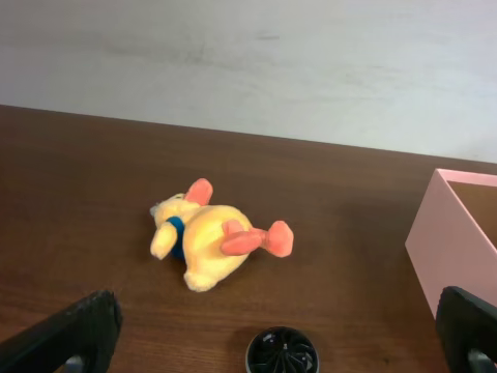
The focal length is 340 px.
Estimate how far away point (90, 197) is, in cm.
40.8
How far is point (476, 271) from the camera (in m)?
0.256
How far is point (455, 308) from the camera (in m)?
0.087
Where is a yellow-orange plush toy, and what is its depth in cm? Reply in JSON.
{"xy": [207, 233], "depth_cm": 29.5}
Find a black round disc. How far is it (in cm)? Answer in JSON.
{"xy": [281, 350], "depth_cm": 24.1}
